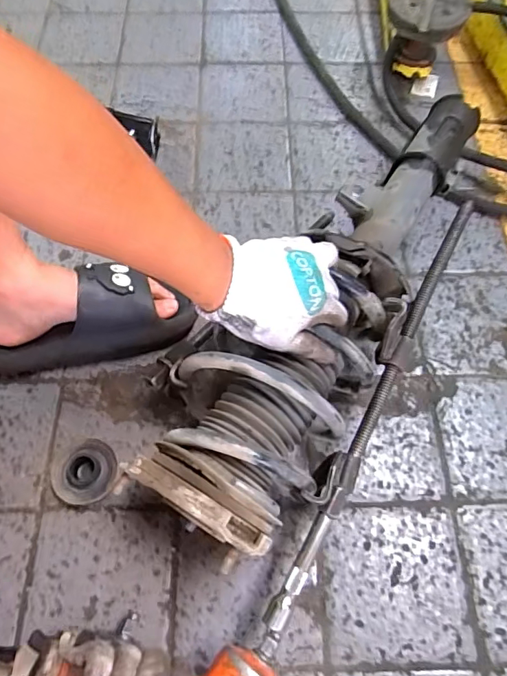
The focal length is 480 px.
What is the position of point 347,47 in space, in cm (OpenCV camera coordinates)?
(17.3, -53.6, 89.1)

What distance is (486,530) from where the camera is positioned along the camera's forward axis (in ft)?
1.760

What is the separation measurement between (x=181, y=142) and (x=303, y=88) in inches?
9.63

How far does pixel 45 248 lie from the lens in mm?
693

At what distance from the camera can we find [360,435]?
473 mm

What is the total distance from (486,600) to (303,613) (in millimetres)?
193

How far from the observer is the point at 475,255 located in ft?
2.307

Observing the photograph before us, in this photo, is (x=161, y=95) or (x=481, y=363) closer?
(x=481, y=363)

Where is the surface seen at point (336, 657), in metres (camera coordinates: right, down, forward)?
(0.083, 0.320, 0.483)

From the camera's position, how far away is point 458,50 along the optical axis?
0.887m

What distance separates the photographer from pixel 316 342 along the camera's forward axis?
0.452m

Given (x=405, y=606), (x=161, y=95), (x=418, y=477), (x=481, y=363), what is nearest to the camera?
(x=405, y=606)

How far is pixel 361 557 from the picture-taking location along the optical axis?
52.2 centimetres

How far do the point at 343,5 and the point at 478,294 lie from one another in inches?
26.50

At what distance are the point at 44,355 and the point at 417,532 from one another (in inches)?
19.11

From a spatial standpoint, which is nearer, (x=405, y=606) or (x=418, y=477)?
(x=405, y=606)

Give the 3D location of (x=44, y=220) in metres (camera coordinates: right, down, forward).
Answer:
(-0.128, -0.072, 0.296)

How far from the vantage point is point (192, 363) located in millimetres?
466

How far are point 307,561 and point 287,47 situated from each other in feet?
2.932

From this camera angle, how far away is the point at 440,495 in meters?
0.552

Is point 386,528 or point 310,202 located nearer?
point 386,528

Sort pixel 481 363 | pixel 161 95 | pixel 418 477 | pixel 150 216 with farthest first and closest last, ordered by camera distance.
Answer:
pixel 161 95, pixel 481 363, pixel 418 477, pixel 150 216

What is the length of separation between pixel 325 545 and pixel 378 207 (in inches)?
15.29
